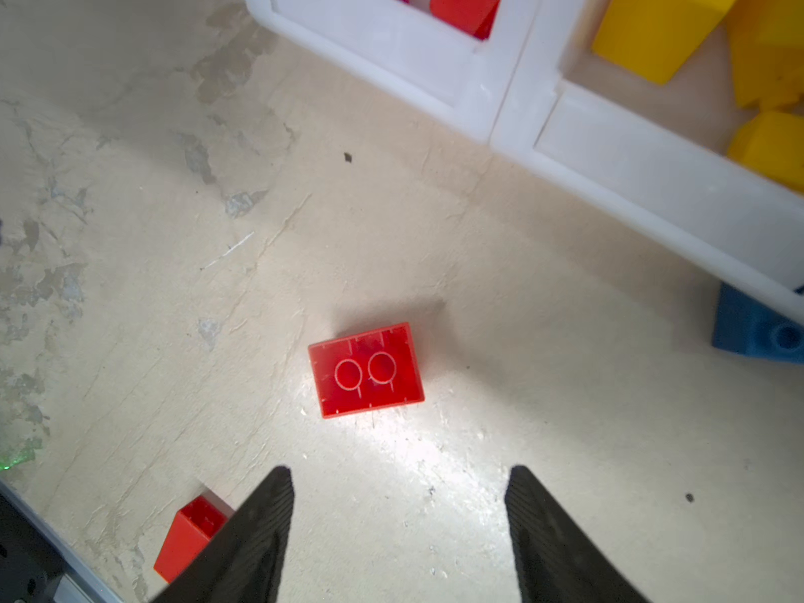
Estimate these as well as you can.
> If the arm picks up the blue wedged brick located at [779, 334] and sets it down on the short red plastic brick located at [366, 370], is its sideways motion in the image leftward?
yes
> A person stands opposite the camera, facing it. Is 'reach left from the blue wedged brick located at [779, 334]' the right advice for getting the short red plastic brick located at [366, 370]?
no
